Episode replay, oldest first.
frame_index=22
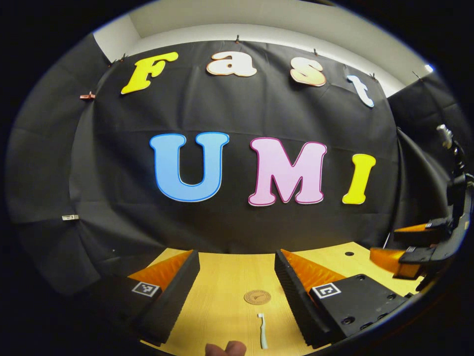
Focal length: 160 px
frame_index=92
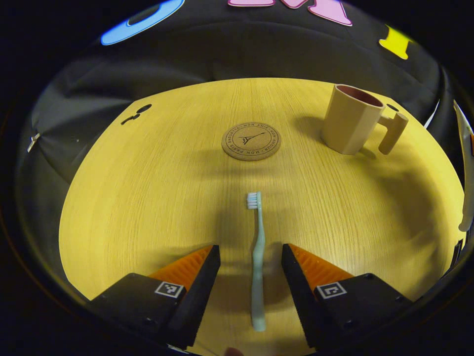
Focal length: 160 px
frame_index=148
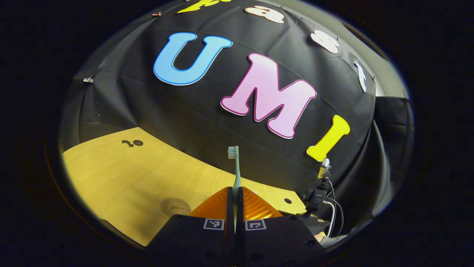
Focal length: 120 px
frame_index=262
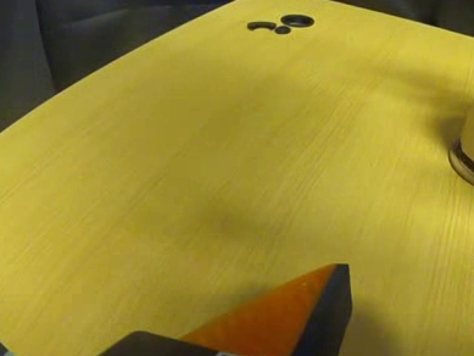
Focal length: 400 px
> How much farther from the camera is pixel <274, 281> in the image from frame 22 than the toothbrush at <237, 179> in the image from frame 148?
32.4 cm
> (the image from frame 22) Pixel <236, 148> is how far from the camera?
60.3 cm
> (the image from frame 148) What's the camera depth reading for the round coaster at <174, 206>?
25.4 cm
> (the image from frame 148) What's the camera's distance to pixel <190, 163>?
53.6 cm
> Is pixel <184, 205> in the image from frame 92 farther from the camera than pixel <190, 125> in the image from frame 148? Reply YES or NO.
NO
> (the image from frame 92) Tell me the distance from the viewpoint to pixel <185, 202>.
18.1 cm
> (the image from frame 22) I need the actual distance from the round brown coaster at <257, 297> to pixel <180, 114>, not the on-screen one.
82.9 cm
